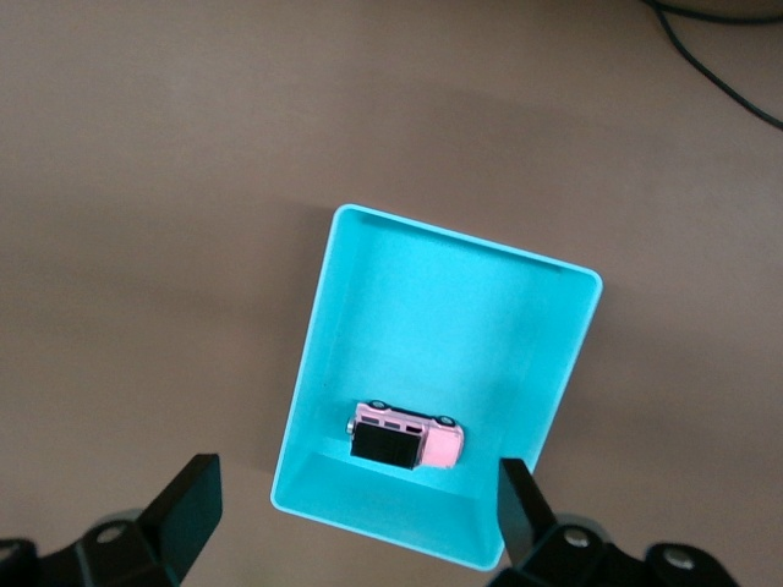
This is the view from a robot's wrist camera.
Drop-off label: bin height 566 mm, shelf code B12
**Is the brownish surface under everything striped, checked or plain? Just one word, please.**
Plain

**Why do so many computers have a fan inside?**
The fan moves air through the computer to keep its parts from overheating.

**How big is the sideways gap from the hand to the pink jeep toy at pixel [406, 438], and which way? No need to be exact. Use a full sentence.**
To line the gripper up with the pink jeep toy at pixel [406, 438], it needs to move 27 mm right.

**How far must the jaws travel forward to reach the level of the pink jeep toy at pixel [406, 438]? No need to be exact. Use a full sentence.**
The forward offset of the pink jeep toy at pixel [406, 438] from the gripper's fingertips along the approach axis is 332 mm.

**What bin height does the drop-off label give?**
The label gives a bin height of 566 mm.

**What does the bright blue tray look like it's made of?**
It looks like it's made of plastic.

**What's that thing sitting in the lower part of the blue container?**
It's a small pink toy car with a black roof.

